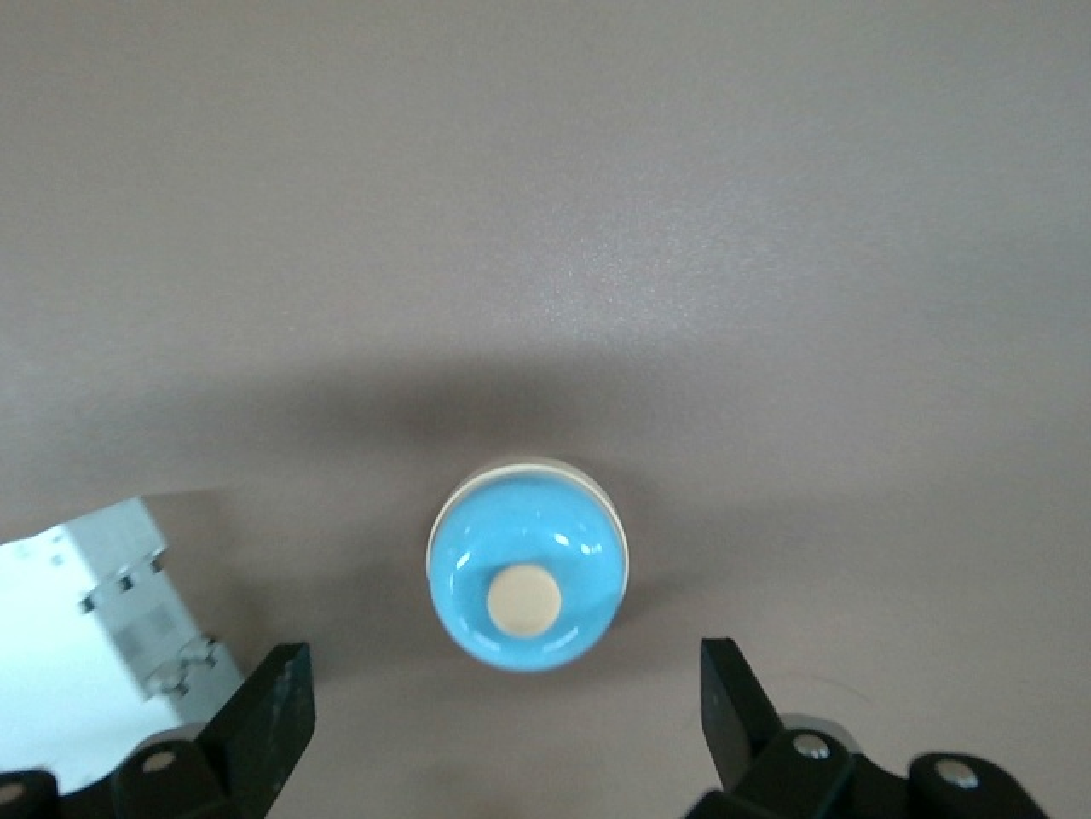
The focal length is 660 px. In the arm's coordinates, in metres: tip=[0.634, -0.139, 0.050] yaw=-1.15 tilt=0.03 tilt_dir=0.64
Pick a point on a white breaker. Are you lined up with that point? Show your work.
White breaker: pixel (86, 615)
Spot straight below the gripper: (510, 622)
Gap right in the image ~ -0.119 m
Gap up in the image ~ 0.003 m
Image right, in the arm's axes = (cos(yaw), sin(yaw)) = (cos(-1.15), sin(-1.15)) = (0.408, -0.913)
Image up, in the arm's axes = (-sin(yaw), cos(yaw)) = (0.913, 0.408)
Move = gap right * image right + gap up * image up = -0.119 * (0.408, -0.913) + 0.003 * (0.913, 0.408) = (-0.046, 0.110) m
Goal = tip + move = (0.634, -0.139) + (-0.046, 0.110) = (0.588, -0.029) m
Distance to move = sqrt((-0.046)**2 + 0.110**2) = 0.119 m
Lined up (within 0.02 m)? 0.119 >= 0.02, so no
